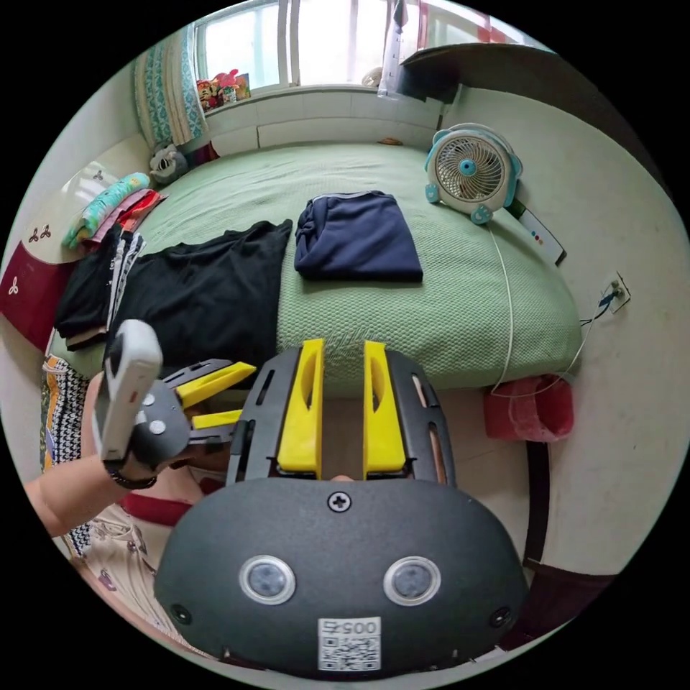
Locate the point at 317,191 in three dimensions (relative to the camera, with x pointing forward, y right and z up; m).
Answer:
(0.544, -0.101, 0.524)

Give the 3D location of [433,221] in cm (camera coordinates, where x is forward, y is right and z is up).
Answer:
(47.9, 24.5, 36.9)

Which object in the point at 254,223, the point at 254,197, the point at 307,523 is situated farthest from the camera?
the point at 254,197

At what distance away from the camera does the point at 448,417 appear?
789 mm

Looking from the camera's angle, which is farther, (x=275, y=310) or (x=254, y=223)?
(x=254, y=223)

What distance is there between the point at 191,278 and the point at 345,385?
0.452 m

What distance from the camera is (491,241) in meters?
0.455

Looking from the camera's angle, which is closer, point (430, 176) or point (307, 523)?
point (307, 523)

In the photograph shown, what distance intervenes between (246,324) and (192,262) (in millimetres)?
291

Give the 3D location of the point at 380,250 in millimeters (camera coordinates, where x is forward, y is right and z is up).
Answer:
(389, 69, 207)

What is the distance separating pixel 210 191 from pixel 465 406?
1.556 m

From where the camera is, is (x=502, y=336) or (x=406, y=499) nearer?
(x=406, y=499)

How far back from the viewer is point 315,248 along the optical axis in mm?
355

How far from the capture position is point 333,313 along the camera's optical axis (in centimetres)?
34.7

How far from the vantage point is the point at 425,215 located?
0.495 metres

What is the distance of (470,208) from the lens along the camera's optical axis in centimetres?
47.8

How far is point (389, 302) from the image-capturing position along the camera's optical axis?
368mm

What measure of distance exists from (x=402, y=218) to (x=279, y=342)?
0.421 metres

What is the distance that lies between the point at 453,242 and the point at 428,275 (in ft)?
0.521

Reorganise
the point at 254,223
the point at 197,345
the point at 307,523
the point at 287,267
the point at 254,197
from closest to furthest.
the point at 307,523 < the point at 197,345 < the point at 287,267 < the point at 254,223 < the point at 254,197

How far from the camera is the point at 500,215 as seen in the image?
55.1 cm

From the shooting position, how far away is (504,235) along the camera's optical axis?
1.571 feet

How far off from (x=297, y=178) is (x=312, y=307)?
0.683 m
